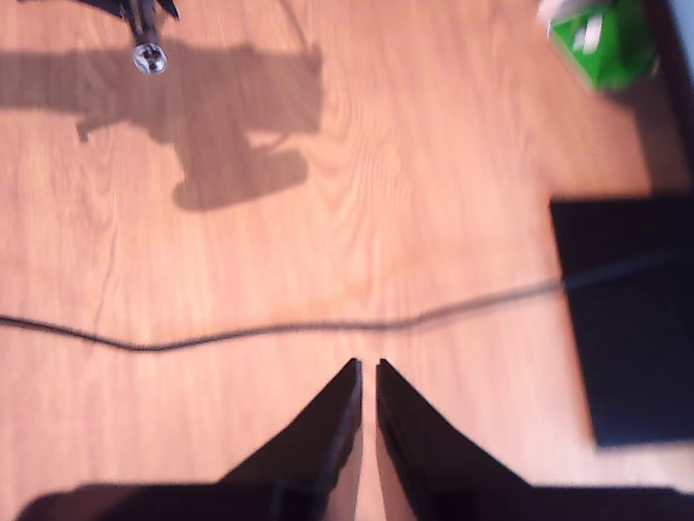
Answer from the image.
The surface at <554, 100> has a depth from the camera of 44.9 cm.
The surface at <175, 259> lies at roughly 38.8 cm from the camera.
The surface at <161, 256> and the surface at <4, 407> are 13.4 cm apart.
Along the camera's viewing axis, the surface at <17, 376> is 35.9 cm out.
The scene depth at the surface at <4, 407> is 35.3 cm.
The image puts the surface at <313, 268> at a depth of 39.2 cm.
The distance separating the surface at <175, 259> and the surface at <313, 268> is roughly 9.7 cm.
